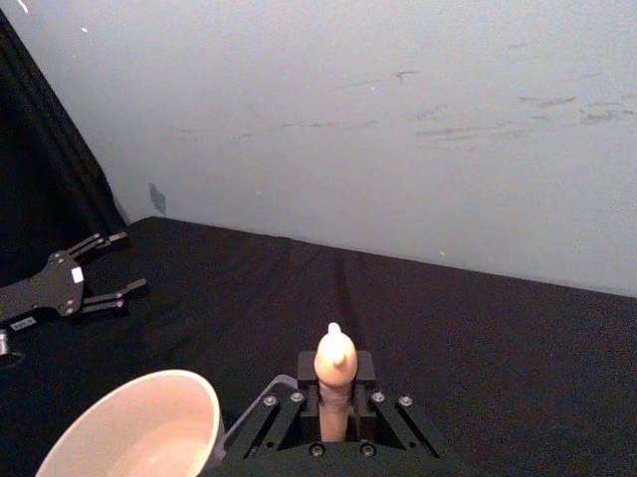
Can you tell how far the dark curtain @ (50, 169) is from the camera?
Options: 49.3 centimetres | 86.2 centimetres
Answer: 86.2 centimetres
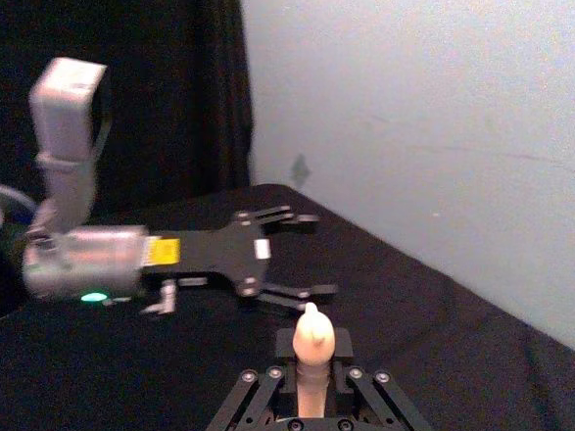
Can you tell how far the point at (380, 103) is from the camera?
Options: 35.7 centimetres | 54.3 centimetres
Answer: 54.3 centimetres
